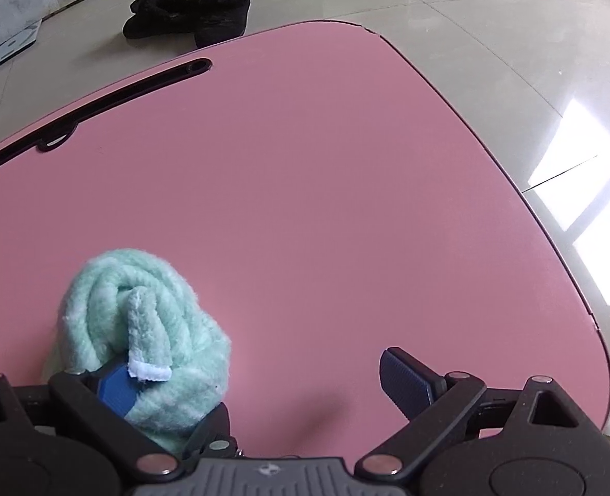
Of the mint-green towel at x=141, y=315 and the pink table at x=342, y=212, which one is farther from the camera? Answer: the pink table
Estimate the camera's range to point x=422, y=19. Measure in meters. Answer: 0.795 meters
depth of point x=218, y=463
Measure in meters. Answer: 0.057 meters
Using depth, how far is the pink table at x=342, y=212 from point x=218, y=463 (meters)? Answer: 0.168 meters
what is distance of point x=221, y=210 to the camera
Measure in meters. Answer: 0.217 meters
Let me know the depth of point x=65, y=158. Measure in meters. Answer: 0.253 meters
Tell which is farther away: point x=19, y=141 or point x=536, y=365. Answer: point x=19, y=141
